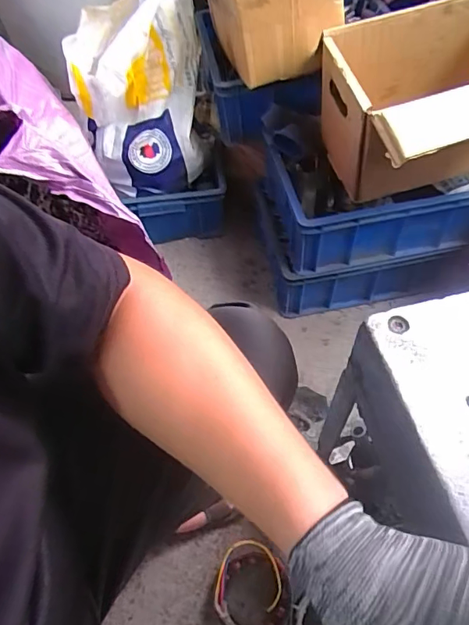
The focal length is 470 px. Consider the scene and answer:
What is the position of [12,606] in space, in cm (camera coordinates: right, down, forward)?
(-13.7, 18.2, 30.1)

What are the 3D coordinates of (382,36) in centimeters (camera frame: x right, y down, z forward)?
(24.1, -44.9, 74.8)

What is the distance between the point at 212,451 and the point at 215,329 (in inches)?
3.80

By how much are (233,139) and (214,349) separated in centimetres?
74.4

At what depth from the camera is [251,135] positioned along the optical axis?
95.1 cm

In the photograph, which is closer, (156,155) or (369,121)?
(369,121)

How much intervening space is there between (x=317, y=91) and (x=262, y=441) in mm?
741

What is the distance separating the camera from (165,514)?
1.525 ft

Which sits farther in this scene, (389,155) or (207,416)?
(389,155)

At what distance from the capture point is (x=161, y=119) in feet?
3.117

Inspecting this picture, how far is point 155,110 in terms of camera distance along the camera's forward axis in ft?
3.091

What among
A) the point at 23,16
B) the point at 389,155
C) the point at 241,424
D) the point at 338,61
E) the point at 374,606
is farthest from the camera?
the point at 23,16

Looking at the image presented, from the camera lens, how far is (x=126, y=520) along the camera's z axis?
18.35 inches

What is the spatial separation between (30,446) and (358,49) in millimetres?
787

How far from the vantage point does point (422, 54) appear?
0.770 m

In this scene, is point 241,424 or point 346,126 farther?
point 346,126

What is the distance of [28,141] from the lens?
0.640 metres

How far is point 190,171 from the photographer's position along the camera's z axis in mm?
1015

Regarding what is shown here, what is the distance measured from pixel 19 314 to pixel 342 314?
0.801 metres

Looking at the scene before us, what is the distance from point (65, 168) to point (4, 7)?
3.180 feet

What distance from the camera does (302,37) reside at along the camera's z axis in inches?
31.43

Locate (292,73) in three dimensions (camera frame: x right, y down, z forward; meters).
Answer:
(0.104, -0.431, 0.839)

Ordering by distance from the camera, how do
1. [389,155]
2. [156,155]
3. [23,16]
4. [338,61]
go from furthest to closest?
[23,16] > [156,155] > [338,61] > [389,155]
